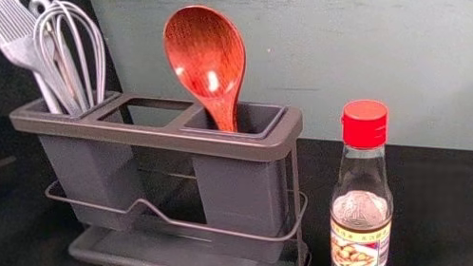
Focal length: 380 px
### Guess how far the soy sauce bottle at 363,226 is from the lens.
~0.275 meters.

### Could you tell me whether the wooden spoon at 204,54 would fit into a gap 0.03 meters wide? Answer yes or no.
No.

### How far away from the viewer does the wooden spoon at 204,54 sit?
~0.282 meters.

